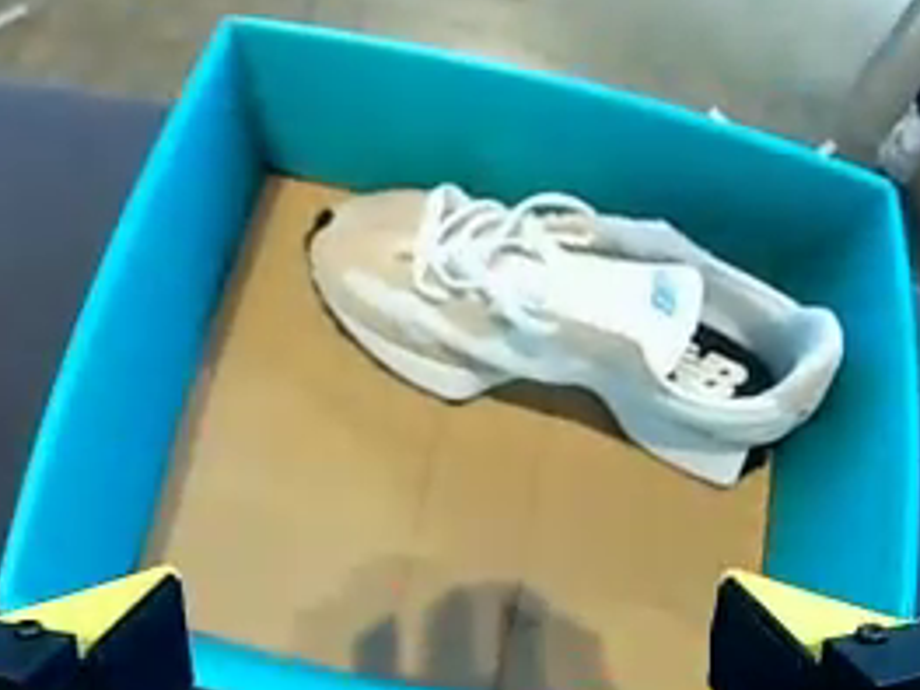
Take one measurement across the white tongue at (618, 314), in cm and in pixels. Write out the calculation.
True size ~ 7.6 cm
Edge pixels: (542, 307), (698, 323)
Size in the image = sqrt((698 - 542)**2 + (323 - 307)**2) = 157 px
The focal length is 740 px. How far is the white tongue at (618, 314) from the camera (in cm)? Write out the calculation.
Distance = focal length * true size / size in the image = 740 * 7.6 / 157 = 35.8 cm
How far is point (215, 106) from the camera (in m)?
0.350
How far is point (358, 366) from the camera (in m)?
0.421
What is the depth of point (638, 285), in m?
0.354
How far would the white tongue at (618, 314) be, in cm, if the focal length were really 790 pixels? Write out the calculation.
Distance = focal length * true size / size in the image = 790 * 7.6 / 157 = 38.2 cm
